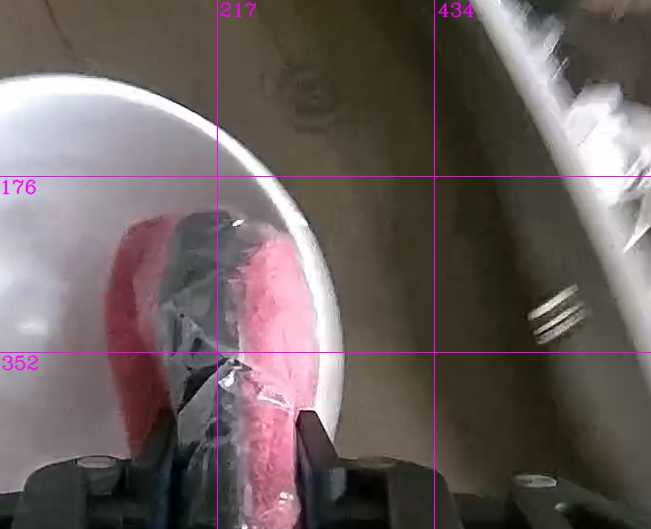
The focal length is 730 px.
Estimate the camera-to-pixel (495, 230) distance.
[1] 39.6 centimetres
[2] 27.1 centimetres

1

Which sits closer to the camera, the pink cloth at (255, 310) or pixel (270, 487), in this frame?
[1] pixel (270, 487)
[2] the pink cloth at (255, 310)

1

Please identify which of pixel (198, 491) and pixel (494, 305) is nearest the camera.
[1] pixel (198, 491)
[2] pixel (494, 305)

1

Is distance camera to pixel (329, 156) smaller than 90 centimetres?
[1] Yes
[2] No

1

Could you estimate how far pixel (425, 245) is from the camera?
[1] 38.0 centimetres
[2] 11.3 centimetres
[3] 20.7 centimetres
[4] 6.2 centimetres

1

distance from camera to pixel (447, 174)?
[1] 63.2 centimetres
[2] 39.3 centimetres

2

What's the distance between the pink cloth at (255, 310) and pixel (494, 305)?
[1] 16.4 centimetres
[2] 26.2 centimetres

2

